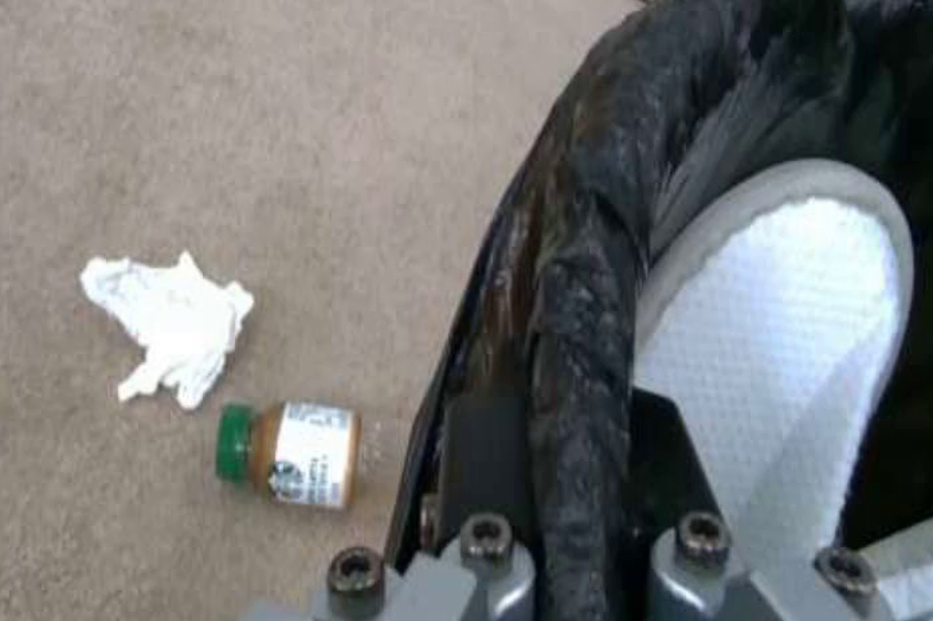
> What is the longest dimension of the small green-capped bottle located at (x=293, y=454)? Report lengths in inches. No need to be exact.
It comes to about 4 inches.
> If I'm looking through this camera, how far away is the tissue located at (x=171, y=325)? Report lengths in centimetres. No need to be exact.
Around 48 centimetres.
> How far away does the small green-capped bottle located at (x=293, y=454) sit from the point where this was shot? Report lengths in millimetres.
It's 432 millimetres away.
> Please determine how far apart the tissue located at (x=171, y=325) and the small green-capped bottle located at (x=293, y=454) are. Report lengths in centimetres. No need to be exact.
The distance is about 13 centimetres.
